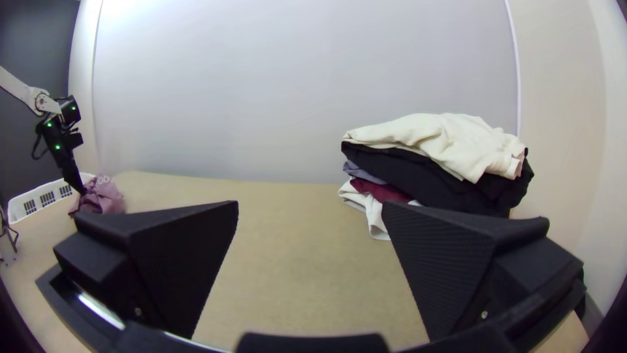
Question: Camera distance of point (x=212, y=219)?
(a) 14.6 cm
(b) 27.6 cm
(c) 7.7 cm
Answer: (c) 7.7 cm

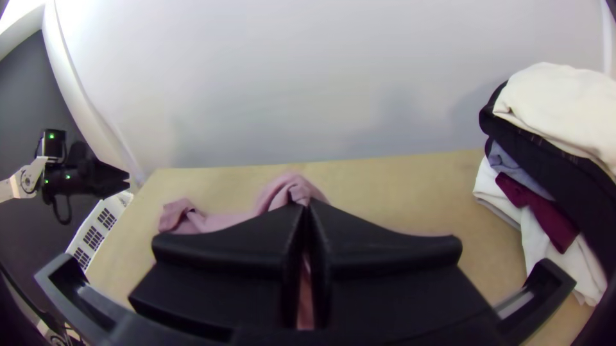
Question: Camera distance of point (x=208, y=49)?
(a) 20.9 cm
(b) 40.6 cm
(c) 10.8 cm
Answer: (b) 40.6 cm

